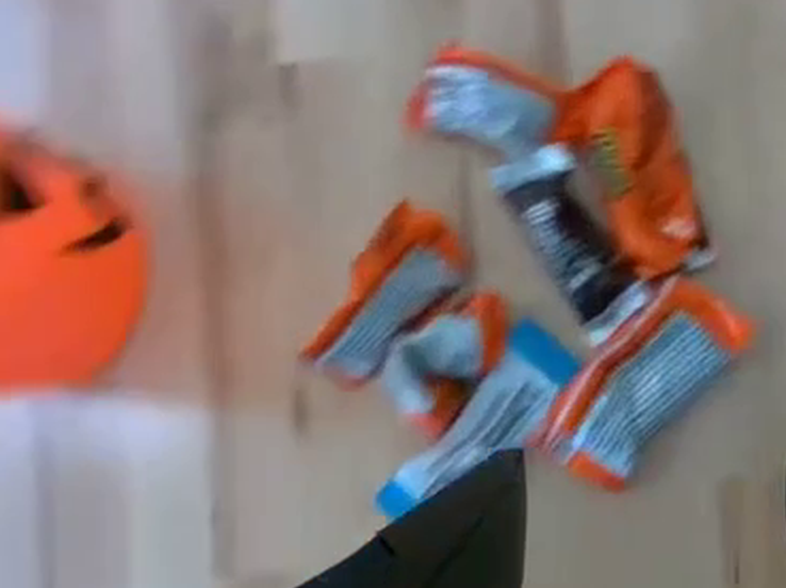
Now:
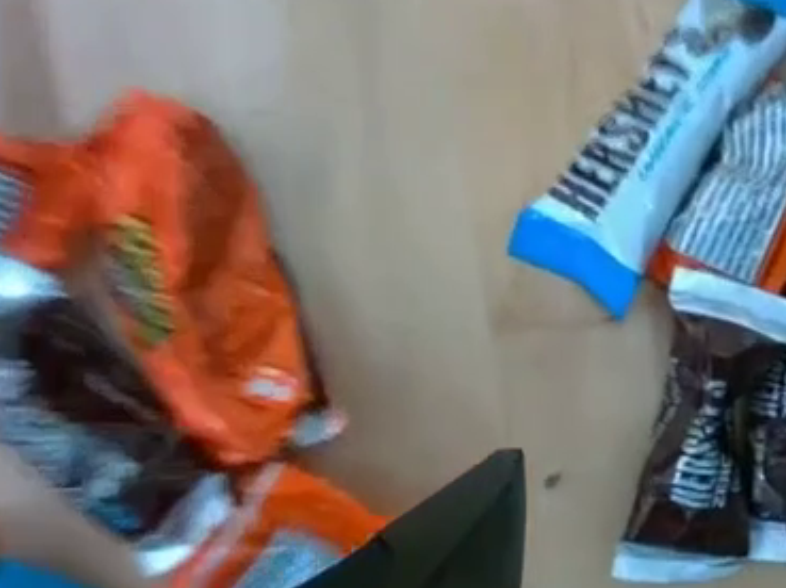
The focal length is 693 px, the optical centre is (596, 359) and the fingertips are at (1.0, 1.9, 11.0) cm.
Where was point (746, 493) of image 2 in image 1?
out of view
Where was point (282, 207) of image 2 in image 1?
[687, 124]
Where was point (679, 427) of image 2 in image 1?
out of view
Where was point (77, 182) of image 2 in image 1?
[577, 110]
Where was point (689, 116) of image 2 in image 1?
out of view
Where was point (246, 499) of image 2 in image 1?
[657, 294]
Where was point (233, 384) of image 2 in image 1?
[656, 224]
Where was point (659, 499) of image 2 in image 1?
out of view
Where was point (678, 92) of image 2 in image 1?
out of view
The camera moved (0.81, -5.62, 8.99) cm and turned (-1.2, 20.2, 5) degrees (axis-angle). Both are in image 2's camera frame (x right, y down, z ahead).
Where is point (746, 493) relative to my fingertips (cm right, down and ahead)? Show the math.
Same point in image 1: out of view, so can't triangulate
Depth ~ 16.4 cm
Right of the camera = (x - centre x) * depth / focal length = (746 - 596) * 16.4 / 693 = 3.5 cm
Down from the camera = (y - centre y) * depth / focal length = (493 - 359) * 16.4 / 693 = 3.2 cm
Offset = (right, down, depth) - fingertips = (3.5, 3.2, 16.4) - (1.0, 1.9, 11.0) = (2.5, 1.3, 5.4) cm
Between the fingers? no
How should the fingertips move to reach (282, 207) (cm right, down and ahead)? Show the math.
Same point in image 1: (687, 124)
Lens distortion: small
Without the rotation = (687, 124) rotated by (1.2, -20.2, -5) degrees = (417, 106)
Disparity in x = 417 - 282 = 135 px
Pixels from centre = 417 - 596 = -179 px
Depth = (focal length * move right - pixels from centre * move ahead) / disparity = (693 * 0.81 - (-179) * 8.99) / 135 = (561.33 - (-1609.21)) / 135 = 2170.54 / 135 = 16.1 cm
Right of the camera = (x - centre x) * depth / focal length = (282 - 596) * 16.1 / 693 = -7.3 cm
Down from the camera = (y - centre y) * depth / focal length = (207 - 359) * 16.1 / 693 = -3.5 cm
Offset = (right, down, depth) - fingertips = (-7.3, -3.5, 16.1) - (1.0, 1.9, 11.0) = (-8.3, -5.4, 5.1) cm
Between the fingers? no
